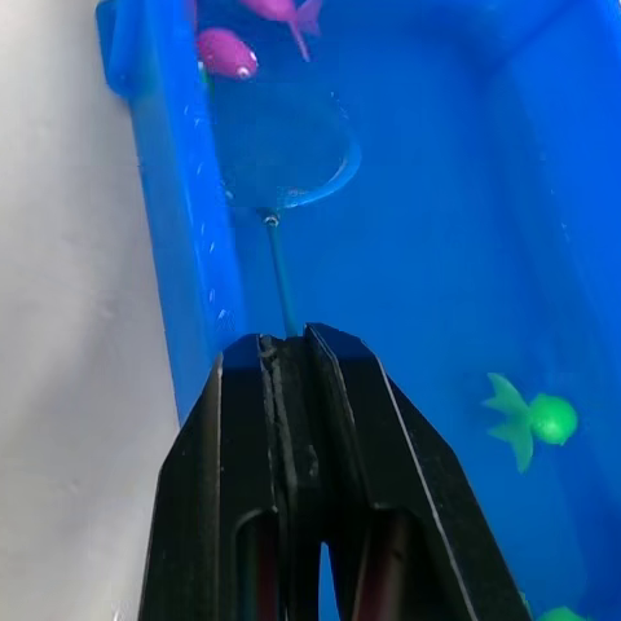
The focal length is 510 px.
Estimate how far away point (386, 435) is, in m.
0.062
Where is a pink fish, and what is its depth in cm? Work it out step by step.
Position in the image: (225, 57)
Edge pixels: (201, 32), (247, 78)
Apparent span = √((247 − 201)² + (78 − 32)²) = 65 px
Physical span ≈ 2.3 cm
Depth = focal length × physical span ÷ apparent span = 510 × 2.3 ÷ 65 = 18.0 cm
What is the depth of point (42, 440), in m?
0.152
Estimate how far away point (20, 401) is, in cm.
15.2
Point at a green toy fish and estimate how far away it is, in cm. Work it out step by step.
Position in the image: (547, 419)
Edge pixels: (493, 373), (549, 444)
Apparent span = √((549 − 493)² + (444 − 373)²) = 90 px
Physical span ≈ 3.4 cm
Depth = focal length × physical span ÷ apparent span = 510 × 3.4 ÷ 90 = 19.3 cm
